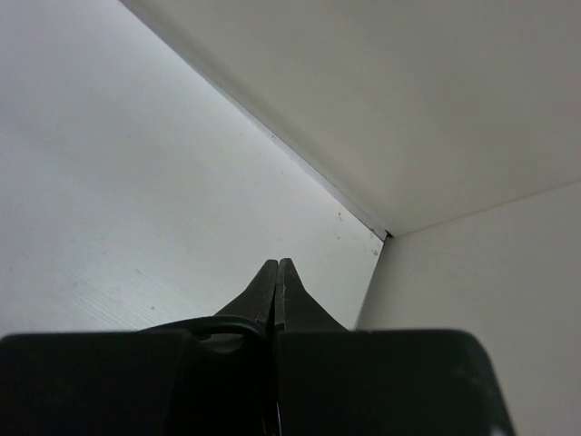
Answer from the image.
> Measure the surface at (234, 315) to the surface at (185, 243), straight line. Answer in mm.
397 mm.
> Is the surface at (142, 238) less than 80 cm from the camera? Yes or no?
Yes.
